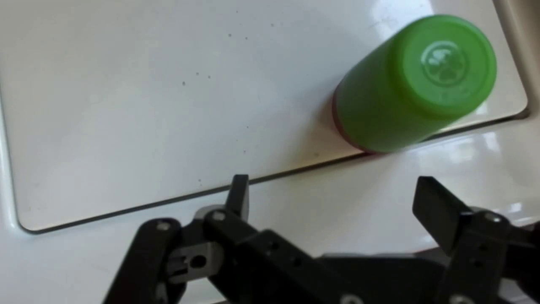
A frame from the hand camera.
nearer the camera? the lid or the green cup
The green cup
Please work out how wide the green cup is. (in inches) Round it.
2 in
How long do you think the green cup is? (in inches) Round it.
4 in
